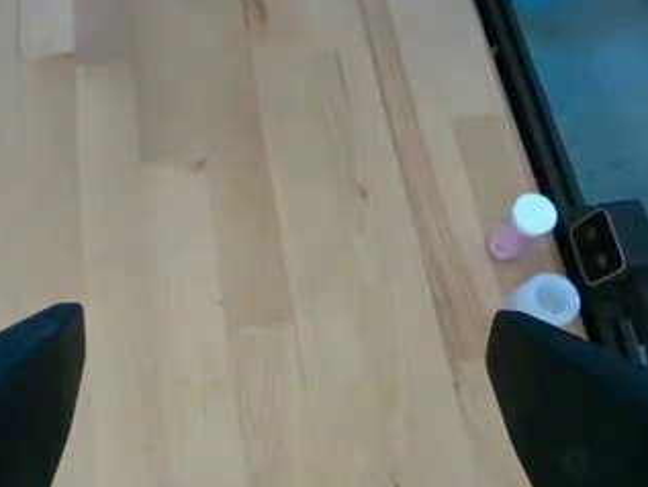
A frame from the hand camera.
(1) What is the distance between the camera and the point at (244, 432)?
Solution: 42.1 cm
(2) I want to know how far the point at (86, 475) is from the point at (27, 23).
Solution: 36.3 cm
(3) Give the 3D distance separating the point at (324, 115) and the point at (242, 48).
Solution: 9.0 cm
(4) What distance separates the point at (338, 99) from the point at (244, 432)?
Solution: 25.8 cm
